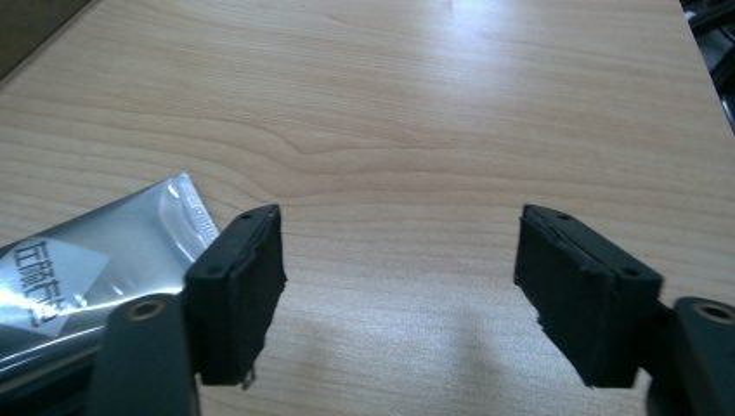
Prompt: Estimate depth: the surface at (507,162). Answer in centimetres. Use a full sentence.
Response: The surface at (507,162) has a depth from the camera of 16.9 centimetres.

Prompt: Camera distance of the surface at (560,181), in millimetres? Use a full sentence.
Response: The distance between the lens and the surface at (560,181) is 163 millimetres.

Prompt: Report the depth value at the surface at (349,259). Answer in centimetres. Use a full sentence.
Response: In camera coordinates, the surface at (349,259) has a depth of 14.5 centimetres.

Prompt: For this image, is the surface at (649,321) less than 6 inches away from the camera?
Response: yes

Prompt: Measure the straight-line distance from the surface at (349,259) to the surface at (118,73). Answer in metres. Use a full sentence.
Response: The distance of the surface at (349,259) from the surface at (118,73) is about 0.175 metres.

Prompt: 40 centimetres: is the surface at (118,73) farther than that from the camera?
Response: no

